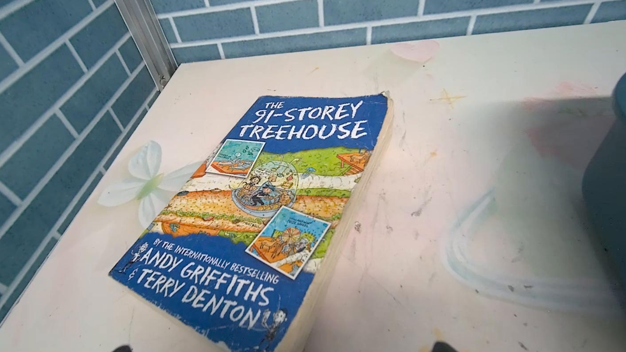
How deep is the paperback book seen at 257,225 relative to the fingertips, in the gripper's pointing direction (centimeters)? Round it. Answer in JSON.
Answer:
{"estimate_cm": 10}
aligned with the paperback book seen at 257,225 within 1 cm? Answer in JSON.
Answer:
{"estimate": false}
